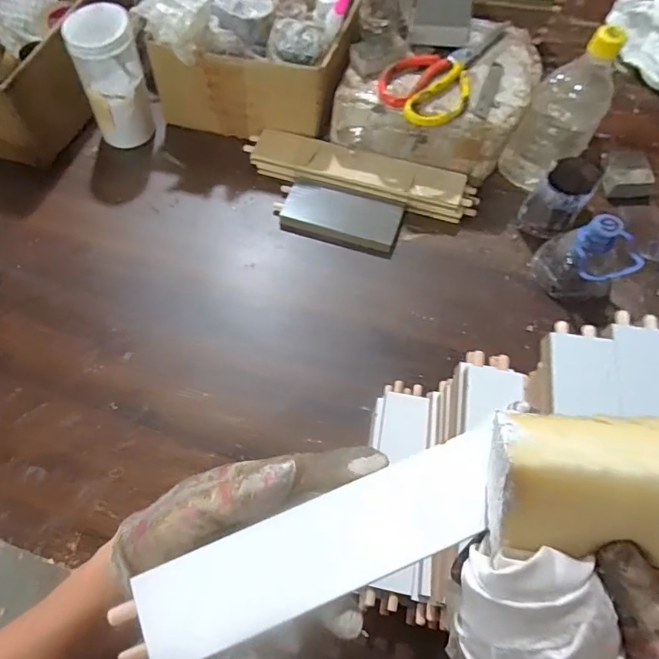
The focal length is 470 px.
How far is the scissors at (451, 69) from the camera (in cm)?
60.2
